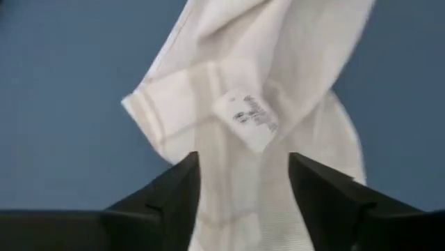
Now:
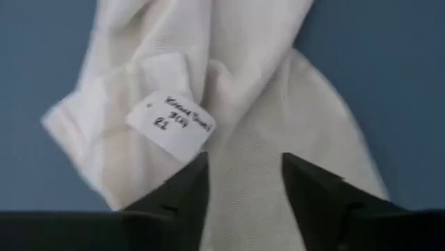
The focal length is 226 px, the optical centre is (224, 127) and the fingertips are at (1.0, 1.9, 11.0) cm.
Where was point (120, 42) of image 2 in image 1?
[202, 49]
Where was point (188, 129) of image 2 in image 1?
[260, 127]
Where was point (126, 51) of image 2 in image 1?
[204, 58]
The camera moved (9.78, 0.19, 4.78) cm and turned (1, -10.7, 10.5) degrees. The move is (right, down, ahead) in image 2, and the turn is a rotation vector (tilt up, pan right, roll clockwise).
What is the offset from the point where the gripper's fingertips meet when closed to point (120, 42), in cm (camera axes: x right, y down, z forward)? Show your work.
Same point in image 1: (202, 49)
Lens distortion: small
With the camera's turn undone = (202, 49) rotated by (-1, 10.7, -10.5) degrees = (231, 55)
Disparity in x = 231 − 120 = 111 px
Pixels from centre = 231 − 224 = 7 px
Depth = (focal length × move right − pixels from centre × move ahead) ÷ disparity = (226 × 9.78 − 7 × 4.78) ÷ 111 = (2210.28 − 33.46) ÷ 111 = 2176.82 ÷ 111 = 19.6 cm
Right of the camera ≈ -9.1 cm
Down from the camera ≈ -7.5 cm
Offset = (right, down, depth) − fingertips = (-9.1, -7.5, 19.6) − (1.0, 1.9, 11.0) = (-10.1, -9.4, 8.6) cm
If I closed now, would that point be between the fingertips? no
